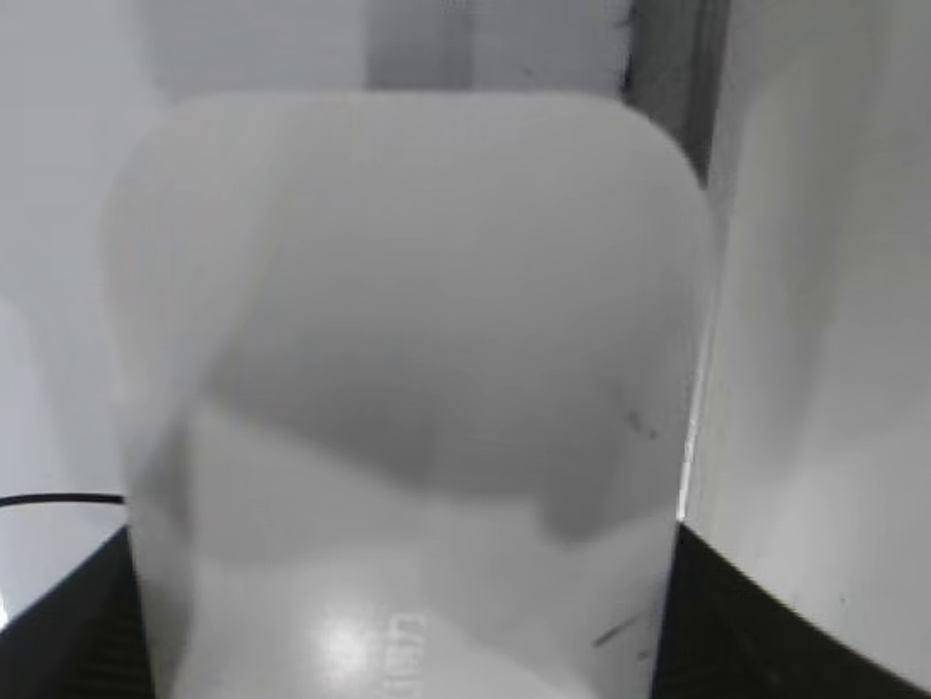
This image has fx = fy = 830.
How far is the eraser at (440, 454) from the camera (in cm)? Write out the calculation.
Real span ≈ 6.0 cm
Opposite edges: (123, 454), (680, 454)
Span in pixels = 680 − 123 = 557 px
Distance from the camera = focal length × real span / span in pixels = 830 × 6.0 / 557 = 8.9 cm
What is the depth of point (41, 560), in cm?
17.2
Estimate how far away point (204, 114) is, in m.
0.08
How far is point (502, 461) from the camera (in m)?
0.09
